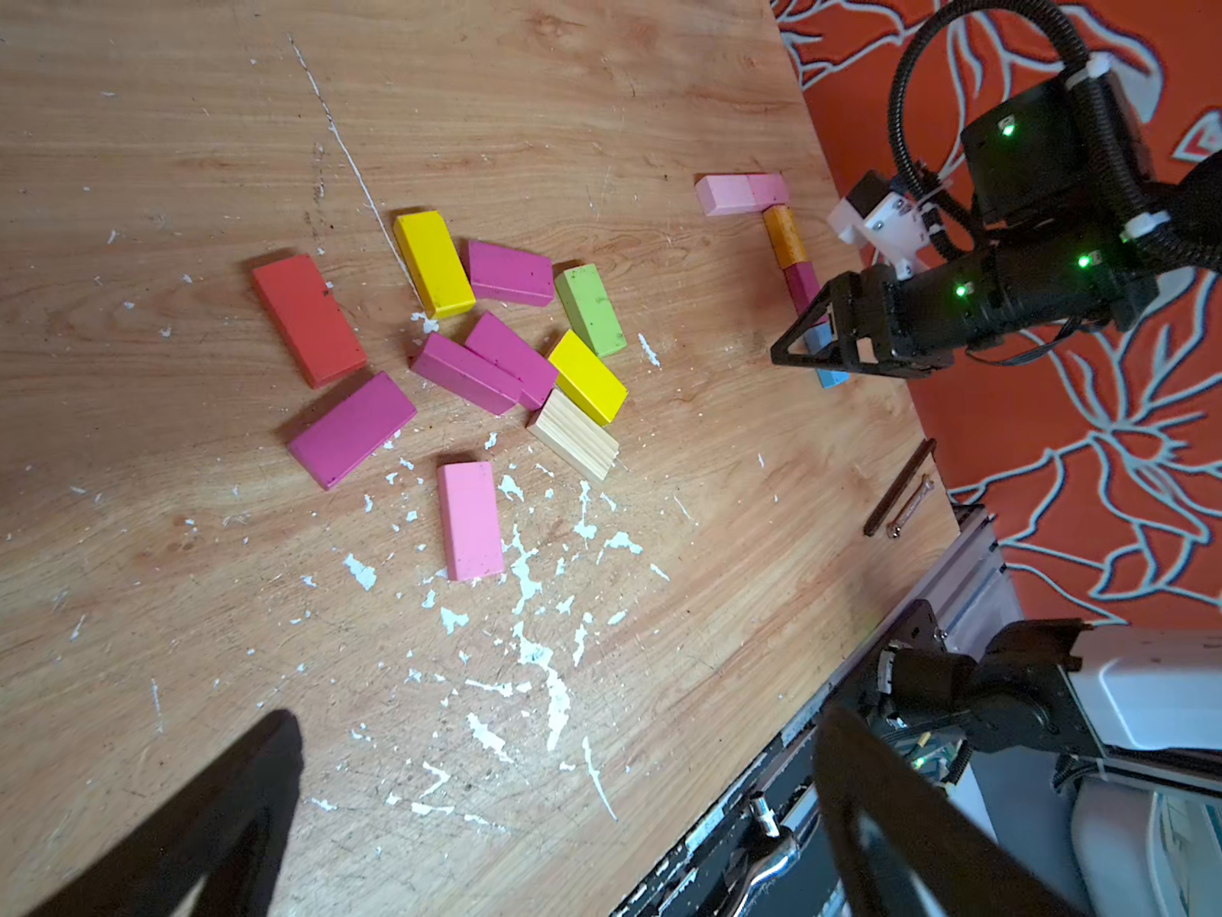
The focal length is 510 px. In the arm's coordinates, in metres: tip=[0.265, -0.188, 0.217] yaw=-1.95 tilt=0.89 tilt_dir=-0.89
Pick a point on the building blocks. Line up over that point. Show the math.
Building blocks: pixel (468, 373)
Going straight down, the gripper lands at: (358, 650)
Gap right in the picture: about 0.040 m
Gap up in the picture: about 0.137 m
Picture right, in the arm's axes = (cos(yaw), sin(yaw)) = (cos(-1.95), sin(-1.95)) = (-0.370, -0.929)
Picture up, in the arm's axes = (-sin(yaw), cos(yaw)) = (0.929, -0.370)
Move = gap right * picture right + gap up * picture up = 0.040 * (-0.370, -0.929) + 0.137 * (0.929, -0.370) = (0.112, -0.088) m
Target = tip + move = (0.265, -0.188) + (0.112, -0.088) = (0.377, -0.276) m
Length of the move = sqrt(0.112^2 + (-0.088)^2) = 0.142 m
Already lined up (within 0.02 m)? 0.142 >= 0.02, so no
